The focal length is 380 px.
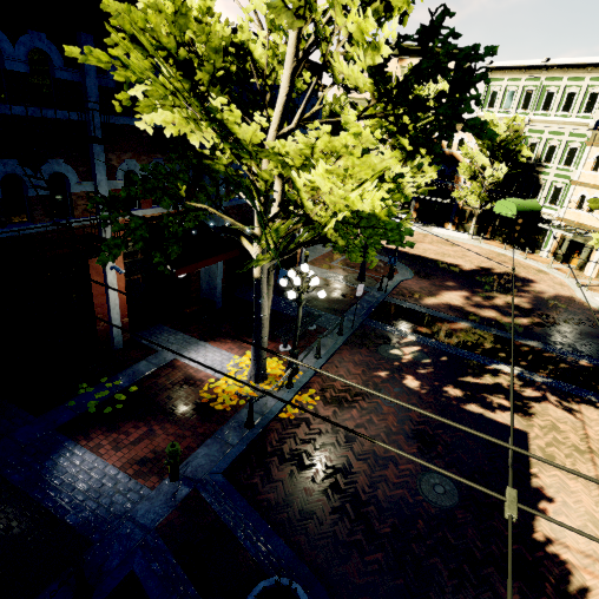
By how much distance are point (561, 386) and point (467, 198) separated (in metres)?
22.3

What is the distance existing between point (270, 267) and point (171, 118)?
4.38 m

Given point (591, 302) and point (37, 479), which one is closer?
point (37, 479)

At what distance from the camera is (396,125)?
6.91m

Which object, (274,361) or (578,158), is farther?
(578,158)

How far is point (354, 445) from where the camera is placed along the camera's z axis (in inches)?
384

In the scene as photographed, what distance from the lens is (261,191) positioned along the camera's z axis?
775 cm

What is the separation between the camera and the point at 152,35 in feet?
20.3

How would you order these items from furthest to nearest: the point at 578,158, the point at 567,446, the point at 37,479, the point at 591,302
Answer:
the point at 578,158, the point at 591,302, the point at 567,446, the point at 37,479

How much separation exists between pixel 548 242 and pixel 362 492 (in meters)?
30.3

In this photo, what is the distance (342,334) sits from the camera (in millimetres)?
14666

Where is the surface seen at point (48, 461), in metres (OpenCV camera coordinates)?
(-5.32, 3.47, 8.37)

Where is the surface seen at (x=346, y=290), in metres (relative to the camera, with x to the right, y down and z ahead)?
(2.41, -0.43, 18.99)

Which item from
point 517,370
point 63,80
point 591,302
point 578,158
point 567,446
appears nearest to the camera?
point 63,80

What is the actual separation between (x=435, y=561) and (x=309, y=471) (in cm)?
315

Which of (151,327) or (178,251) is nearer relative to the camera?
(178,251)

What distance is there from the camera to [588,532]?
802 cm

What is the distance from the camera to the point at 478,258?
2819 centimetres

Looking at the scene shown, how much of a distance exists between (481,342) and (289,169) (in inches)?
494

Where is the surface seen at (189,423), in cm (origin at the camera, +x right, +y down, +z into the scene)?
(-277, 317, 975)

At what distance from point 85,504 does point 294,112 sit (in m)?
9.57

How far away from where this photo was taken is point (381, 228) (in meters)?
7.78

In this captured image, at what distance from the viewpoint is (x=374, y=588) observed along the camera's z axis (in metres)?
6.68
